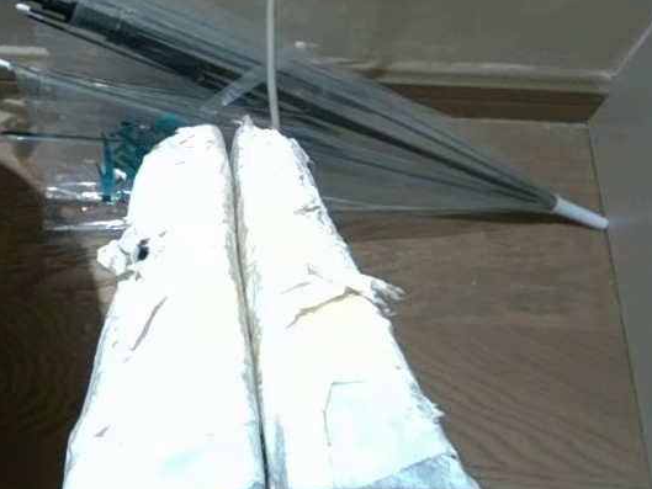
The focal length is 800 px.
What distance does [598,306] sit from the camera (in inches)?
32.66

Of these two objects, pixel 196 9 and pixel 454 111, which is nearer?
pixel 196 9

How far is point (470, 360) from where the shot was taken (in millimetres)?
792

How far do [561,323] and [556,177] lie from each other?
16.0cm

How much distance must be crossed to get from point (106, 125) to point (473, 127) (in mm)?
395

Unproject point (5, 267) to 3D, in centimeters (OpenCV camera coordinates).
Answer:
(-31.0, 2.4, 73.1)

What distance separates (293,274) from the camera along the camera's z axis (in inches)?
3.72

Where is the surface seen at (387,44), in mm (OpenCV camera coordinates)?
(57, -197, 805)

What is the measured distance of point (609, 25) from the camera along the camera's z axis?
0.790 meters

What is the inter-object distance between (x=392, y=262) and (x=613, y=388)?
0.225 meters

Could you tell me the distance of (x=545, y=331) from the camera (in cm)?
81.3

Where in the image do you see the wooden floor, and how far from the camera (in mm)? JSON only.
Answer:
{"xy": [539, 343], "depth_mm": 808}

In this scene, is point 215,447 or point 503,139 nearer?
point 215,447

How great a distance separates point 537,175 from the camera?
2.905 ft

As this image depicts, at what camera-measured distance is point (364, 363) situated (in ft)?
0.283

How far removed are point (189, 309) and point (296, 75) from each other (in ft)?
2.159

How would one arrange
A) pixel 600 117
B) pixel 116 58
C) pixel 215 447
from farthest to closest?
pixel 600 117 → pixel 116 58 → pixel 215 447

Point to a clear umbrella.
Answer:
[231, 62]

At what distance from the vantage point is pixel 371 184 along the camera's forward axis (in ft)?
2.577
